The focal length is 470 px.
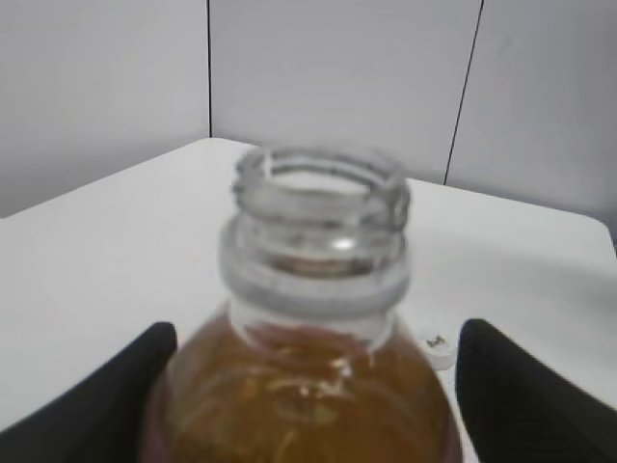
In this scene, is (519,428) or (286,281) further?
(286,281)

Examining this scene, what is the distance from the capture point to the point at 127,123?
607 millimetres

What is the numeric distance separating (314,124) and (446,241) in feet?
0.84

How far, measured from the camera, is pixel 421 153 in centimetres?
58.4

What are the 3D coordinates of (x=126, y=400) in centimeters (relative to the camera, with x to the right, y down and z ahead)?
(-3.3, 3.4, 8.7)

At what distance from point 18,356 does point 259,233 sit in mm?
200

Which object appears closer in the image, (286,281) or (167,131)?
(286,281)

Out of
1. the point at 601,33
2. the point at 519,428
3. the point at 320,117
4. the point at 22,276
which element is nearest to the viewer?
the point at 519,428

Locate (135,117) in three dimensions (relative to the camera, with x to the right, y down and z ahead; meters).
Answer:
(-0.222, -0.126, 0.612)

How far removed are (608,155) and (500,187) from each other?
0.11m

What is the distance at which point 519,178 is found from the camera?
0.55 metres

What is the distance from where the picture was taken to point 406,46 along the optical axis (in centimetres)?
54.5

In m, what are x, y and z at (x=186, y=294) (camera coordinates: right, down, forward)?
(-0.088, 0.057, 0.342)

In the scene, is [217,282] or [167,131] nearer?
[217,282]

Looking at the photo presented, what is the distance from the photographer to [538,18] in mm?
486

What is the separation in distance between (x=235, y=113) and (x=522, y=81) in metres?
0.37

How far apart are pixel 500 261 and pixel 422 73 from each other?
0.24 m

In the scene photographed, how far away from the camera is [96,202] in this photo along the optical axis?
467 mm

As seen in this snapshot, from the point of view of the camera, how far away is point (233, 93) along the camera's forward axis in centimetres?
65.8

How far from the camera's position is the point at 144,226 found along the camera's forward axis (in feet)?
1.41

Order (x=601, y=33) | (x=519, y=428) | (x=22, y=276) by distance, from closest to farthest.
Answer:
(x=519, y=428)
(x=22, y=276)
(x=601, y=33)

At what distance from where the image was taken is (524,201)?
0.56 m

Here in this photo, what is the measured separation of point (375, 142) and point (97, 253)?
36.1 cm
